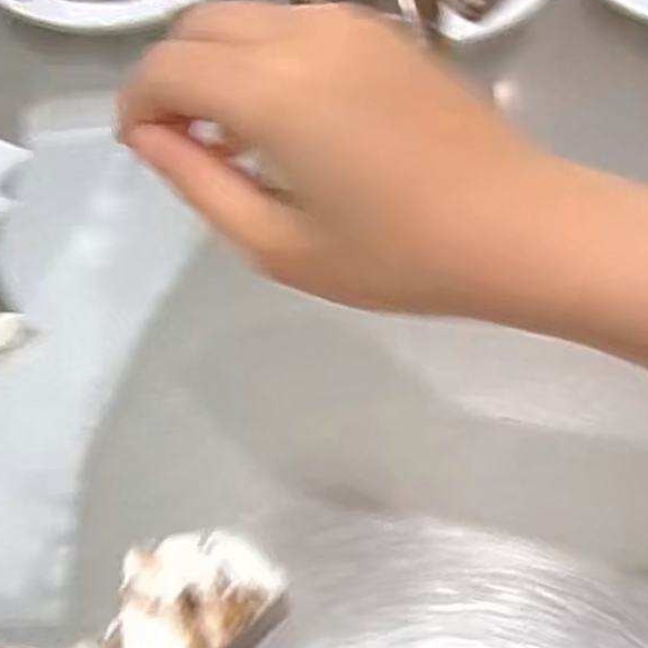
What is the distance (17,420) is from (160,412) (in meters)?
0.07

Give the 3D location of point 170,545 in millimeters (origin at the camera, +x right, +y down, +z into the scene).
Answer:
(-56, 81, 303)

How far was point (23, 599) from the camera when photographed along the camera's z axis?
35.4 cm

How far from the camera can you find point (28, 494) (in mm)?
384

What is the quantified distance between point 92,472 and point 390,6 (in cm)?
34.7

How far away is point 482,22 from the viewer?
1.805 feet

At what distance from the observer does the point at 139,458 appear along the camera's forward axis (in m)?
0.39

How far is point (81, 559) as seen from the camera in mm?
367

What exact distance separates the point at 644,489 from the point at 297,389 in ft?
0.56

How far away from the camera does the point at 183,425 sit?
0.40 m

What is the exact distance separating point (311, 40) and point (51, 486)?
268 millimetres

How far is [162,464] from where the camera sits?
1.289ft

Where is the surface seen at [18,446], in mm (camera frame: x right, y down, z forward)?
(-145, 58, 396)

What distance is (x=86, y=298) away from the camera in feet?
1.44

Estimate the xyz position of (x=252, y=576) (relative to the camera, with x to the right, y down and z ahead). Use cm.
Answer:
(-2.6, 9.2, 30.0)

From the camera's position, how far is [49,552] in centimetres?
36.8
